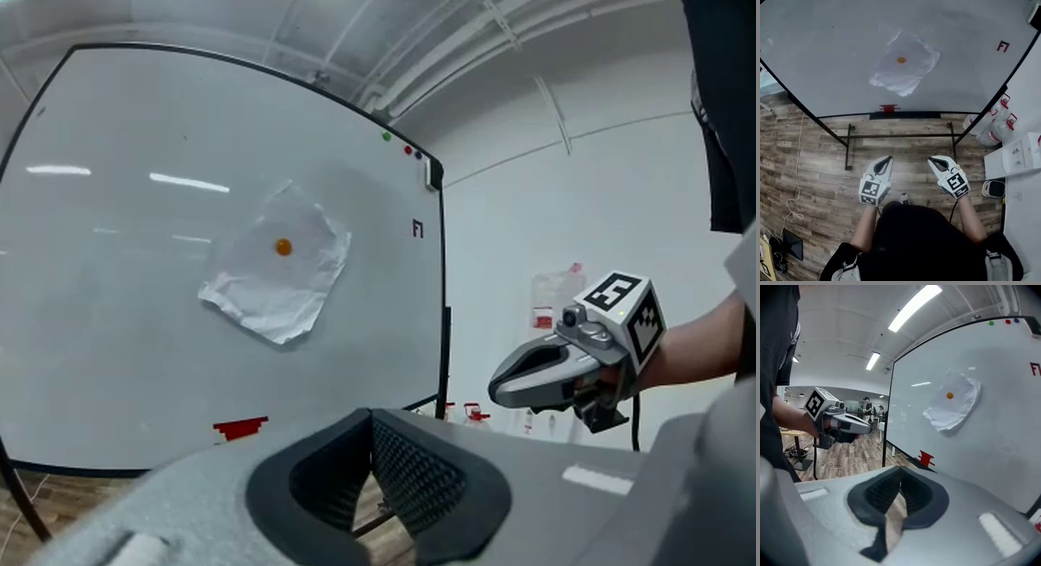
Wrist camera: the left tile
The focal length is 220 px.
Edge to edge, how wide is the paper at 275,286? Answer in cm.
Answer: 21.9 centimetres.
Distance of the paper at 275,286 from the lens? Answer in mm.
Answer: 397 millimetres.
